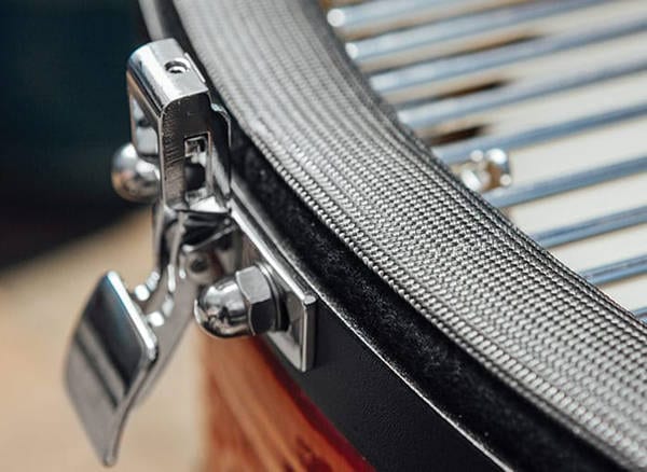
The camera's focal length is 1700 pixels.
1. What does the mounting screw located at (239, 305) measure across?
0.8 centimeters
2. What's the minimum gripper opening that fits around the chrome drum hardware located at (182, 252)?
2.8 centimeters
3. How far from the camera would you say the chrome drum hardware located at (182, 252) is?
25.7 centimeters
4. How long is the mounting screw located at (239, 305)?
1.2 centimeters
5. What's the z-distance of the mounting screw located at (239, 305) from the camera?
23.7 centimeters
